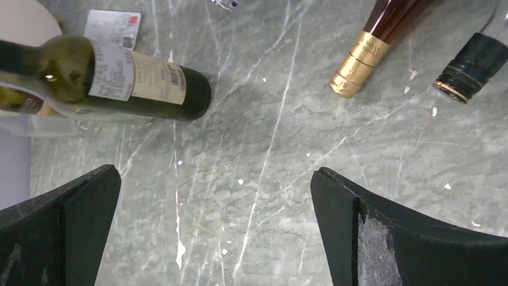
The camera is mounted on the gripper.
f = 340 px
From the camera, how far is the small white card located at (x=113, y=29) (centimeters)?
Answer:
About 61.7 cm from the camera.
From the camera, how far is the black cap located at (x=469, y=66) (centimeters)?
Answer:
About 24.1 cm from the camera.
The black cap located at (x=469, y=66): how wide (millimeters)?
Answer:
Close to 28 mm.
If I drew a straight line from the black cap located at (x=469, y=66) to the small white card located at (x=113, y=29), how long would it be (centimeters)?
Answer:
~55.8 cm
